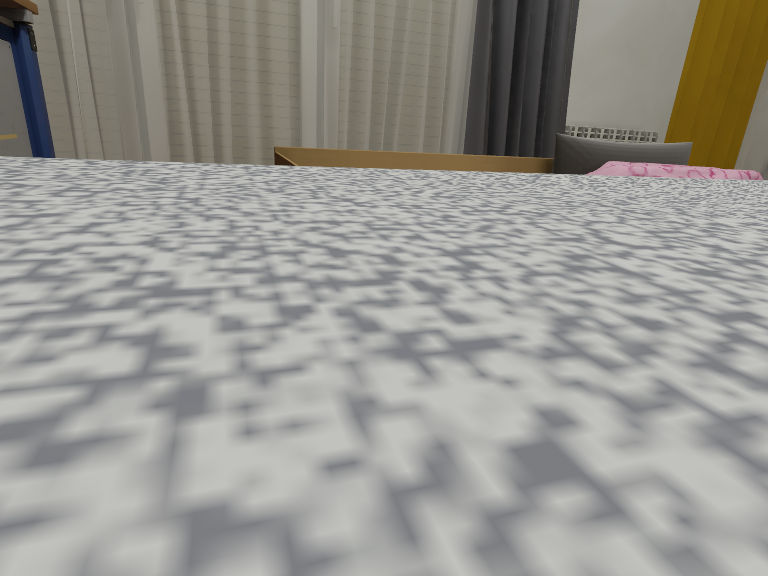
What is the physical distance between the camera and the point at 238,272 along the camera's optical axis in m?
0.143

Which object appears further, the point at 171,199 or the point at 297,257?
the point at 171,199

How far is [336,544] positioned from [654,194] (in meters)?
0.480

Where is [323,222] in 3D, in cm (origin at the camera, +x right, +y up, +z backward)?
(-3.0, 3.2, -22.2)

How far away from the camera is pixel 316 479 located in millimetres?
62

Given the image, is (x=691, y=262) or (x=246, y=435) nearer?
(x=246, y=435)

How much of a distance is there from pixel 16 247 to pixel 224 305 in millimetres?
94

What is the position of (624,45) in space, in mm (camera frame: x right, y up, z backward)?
(1191, 1201, -2226)

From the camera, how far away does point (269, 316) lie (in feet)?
0.368

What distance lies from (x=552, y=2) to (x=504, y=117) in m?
0.506

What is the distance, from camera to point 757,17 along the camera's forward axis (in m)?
2.479

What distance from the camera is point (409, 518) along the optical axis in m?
0.057

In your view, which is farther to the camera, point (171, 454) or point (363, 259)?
point (363, 259)

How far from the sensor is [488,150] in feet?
6.504

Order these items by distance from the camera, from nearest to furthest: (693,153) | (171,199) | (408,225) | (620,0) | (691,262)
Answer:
(691,262), (408,225), (171,199), (620,0), (693,153)

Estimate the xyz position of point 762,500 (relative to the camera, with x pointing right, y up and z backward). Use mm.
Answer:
(53, -30, -63)

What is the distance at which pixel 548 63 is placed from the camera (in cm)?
193.1

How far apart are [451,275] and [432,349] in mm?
57

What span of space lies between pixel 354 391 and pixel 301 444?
0.017 metres

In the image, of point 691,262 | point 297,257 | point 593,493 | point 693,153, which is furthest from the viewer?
point 693,153

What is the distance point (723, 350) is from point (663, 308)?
0.027 m

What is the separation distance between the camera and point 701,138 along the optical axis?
2606mm

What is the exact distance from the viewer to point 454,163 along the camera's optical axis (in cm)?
109.6
